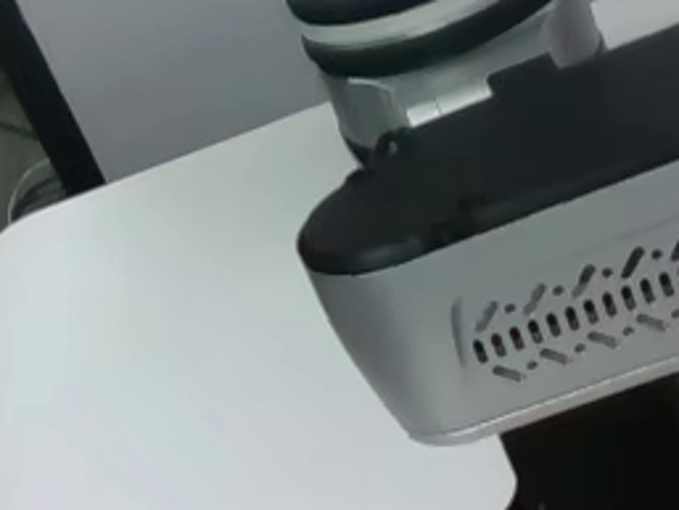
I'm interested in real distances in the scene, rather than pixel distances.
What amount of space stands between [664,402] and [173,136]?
0.545 meters

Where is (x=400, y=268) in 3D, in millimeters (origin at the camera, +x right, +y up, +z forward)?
(12, -3, 310)

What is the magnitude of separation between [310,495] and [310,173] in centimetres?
18.8

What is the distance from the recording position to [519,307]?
0.315 meters

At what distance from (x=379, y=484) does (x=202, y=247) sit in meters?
0.176

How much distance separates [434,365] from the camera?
323 mm

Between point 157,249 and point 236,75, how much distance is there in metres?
0.192

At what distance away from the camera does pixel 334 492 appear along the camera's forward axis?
0.541 metres

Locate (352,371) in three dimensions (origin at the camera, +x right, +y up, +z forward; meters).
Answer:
(0.005, -0.042, 0.583)

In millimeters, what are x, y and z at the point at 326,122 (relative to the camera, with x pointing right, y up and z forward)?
(-6, 59, 718)

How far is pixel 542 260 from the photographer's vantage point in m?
0.309

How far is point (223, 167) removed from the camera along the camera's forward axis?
0.718 m

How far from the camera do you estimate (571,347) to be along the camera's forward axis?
32.0cm

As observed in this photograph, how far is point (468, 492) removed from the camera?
521 millimetres

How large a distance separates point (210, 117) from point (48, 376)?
260 millimetres

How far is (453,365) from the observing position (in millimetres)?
322

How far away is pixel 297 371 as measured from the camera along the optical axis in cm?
59.4
